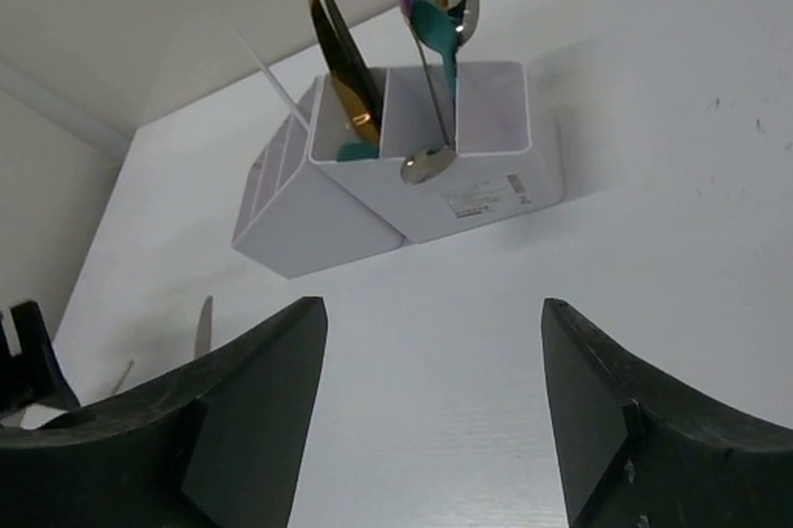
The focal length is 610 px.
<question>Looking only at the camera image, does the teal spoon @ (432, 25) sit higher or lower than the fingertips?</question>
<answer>higher</answer>
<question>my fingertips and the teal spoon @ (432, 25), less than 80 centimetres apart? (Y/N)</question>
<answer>Y</answer>
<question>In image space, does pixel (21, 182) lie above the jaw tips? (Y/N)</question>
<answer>Y</answer>
